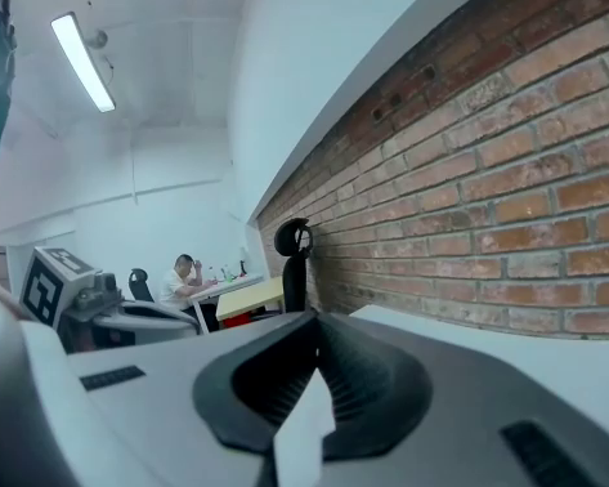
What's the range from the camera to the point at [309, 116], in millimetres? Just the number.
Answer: 555
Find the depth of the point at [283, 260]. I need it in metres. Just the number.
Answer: 1.746
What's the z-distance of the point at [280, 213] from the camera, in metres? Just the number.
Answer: 1.531
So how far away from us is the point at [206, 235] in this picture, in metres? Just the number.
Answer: 2.321
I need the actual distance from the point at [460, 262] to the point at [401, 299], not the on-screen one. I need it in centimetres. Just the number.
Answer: 25.3
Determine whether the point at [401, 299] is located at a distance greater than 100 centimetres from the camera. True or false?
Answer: False
